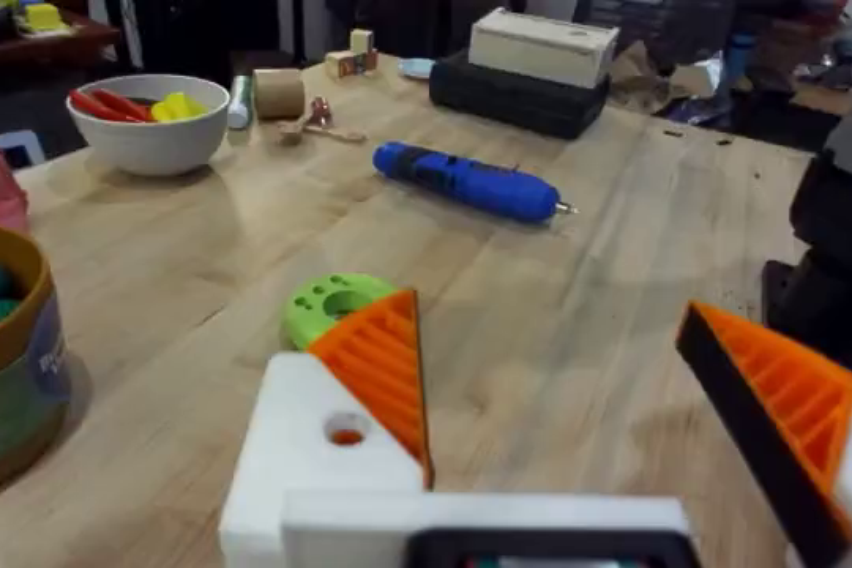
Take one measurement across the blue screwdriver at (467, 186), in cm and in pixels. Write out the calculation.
Physical size ≈ 4.7 cm
Endpoints: (463, 204), (474, 160)
Size in the image = √((474 - 463)² + (204 - 160)²) = 45 px
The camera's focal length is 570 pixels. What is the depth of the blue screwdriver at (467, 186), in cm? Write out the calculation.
Depth = focal length · physical size / size in the image = 570 · 4.7 / 45 = 59.5 cm
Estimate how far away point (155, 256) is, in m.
0.485
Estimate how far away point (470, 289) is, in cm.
48.7
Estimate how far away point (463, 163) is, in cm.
59.4
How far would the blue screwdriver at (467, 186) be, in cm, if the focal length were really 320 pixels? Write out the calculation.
Depth = focal length · physical size / size in the image = 320 · 4.7 / 45 = 33.4 cm
